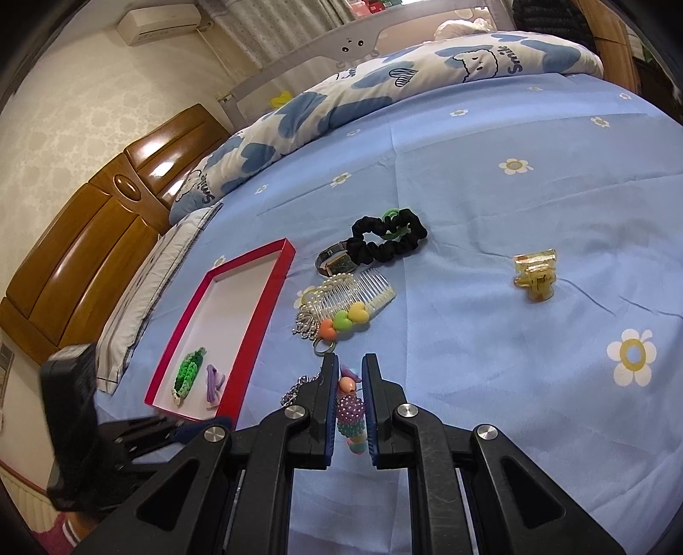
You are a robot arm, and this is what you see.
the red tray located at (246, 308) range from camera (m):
0.37
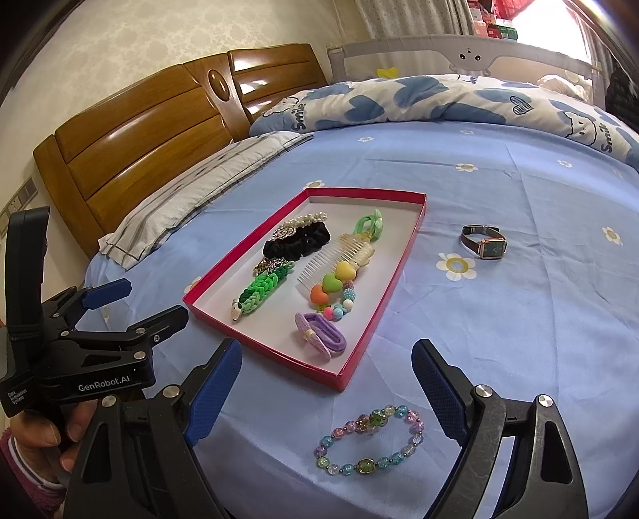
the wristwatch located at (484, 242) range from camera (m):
0.23
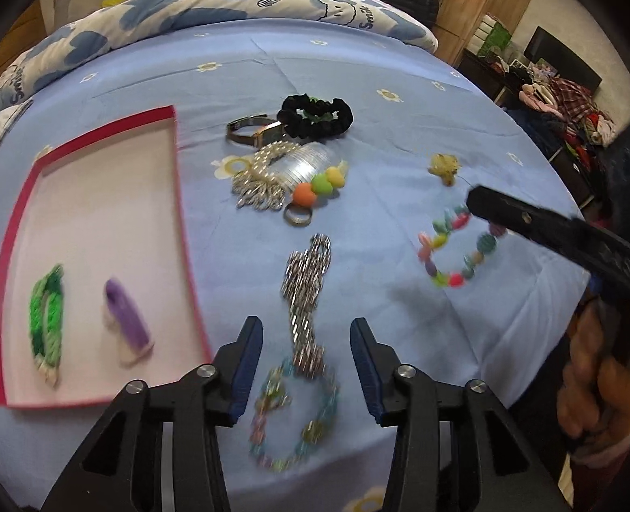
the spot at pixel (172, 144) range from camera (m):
0.22
